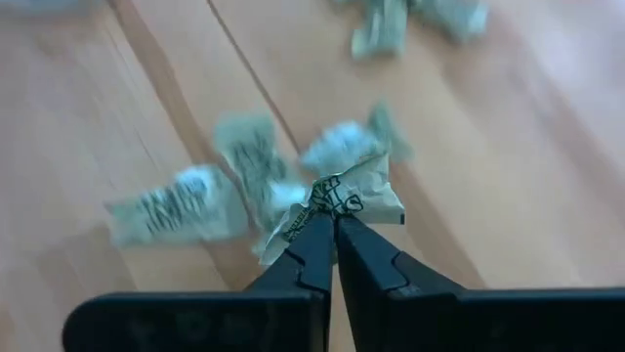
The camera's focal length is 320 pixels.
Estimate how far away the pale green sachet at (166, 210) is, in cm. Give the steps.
True size ~ 5.3 cm
Endpoints: (113, 221), (239, 197)
Size in pixels = sqrt((239 - 113)**2 + (221 - 197)**2) = 128 px
Depth = focal length * true size / size in pixels = 320 * 5.3 / 128 = 13.2 cm
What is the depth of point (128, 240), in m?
0.132
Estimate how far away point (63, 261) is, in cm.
12.9
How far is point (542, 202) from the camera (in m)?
0.158
